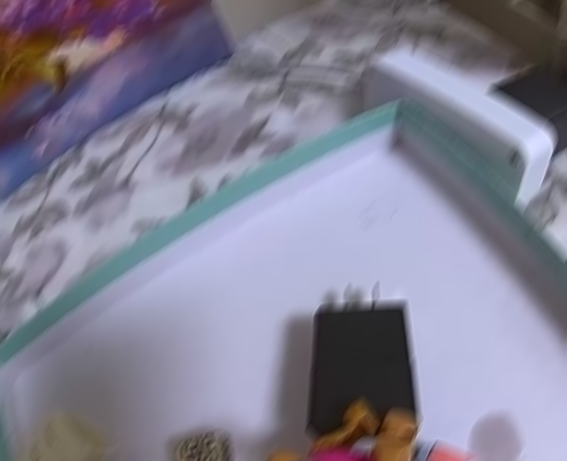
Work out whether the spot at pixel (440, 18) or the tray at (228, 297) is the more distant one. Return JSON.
{"result": "spot at pixel (440, 18)"}

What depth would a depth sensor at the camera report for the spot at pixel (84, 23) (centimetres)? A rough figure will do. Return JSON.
{"result_cm": 30}

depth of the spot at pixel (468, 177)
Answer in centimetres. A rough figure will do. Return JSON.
{"result_cm": 21}

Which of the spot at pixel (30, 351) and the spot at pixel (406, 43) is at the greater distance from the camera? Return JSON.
{"result": "spot at pixel (406, 43)"}

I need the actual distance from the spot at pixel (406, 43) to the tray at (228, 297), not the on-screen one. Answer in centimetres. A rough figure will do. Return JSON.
{"result_cm": 25}

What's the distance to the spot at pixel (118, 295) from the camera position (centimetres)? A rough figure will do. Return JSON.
{"result_cm": 23}

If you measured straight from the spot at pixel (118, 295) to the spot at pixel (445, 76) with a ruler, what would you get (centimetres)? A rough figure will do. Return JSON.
{"result_cm": 22}

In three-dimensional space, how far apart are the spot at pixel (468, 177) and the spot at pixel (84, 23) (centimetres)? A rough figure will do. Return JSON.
{"result_cm": 30}

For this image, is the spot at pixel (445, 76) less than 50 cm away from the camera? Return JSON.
{"result": true}

